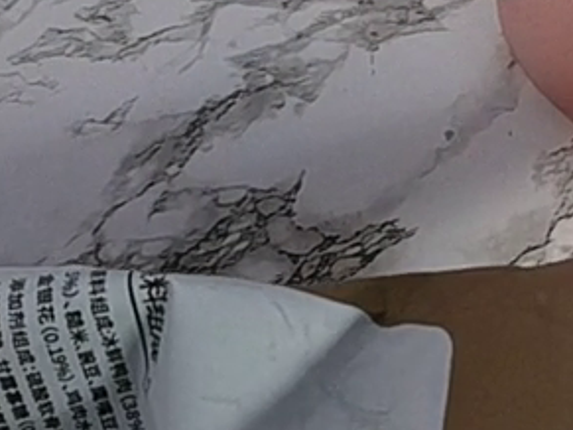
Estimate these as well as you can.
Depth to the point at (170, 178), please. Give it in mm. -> Close to 305 mm.
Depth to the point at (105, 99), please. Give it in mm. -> Close to 316 mm.
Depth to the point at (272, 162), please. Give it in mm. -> Close to 311 mm.
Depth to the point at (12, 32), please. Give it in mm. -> Close to 326 mm.
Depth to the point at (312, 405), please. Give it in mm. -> Close to 105 mm.
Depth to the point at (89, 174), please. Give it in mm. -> Close to 303 mm.
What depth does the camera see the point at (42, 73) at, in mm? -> It's about 319 mm away.
